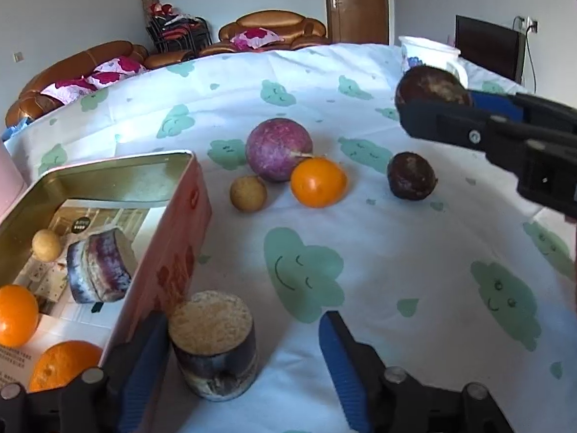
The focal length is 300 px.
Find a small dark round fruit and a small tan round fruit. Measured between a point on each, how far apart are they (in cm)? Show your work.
Small dark round fruit: at (411, 176), depth ≈ 19.0 cm
Small tan round fruit: at (248, 192), depth ≈ 19.8 cm
Gap in the image plane ≈ 12.0 cm
Depth gap = 19.8 - 19.0 = 0.8 cm
Total distance = sqrt(gap in the image plane^2 + depth gap^2) = sqrt(12.0^2 + 0.8^2) = 12.0 cm
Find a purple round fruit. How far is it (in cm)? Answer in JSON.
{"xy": [277, 143], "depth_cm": 20.5}
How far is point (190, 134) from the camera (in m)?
0.328
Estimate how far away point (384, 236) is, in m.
0.179
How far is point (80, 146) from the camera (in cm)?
33.6
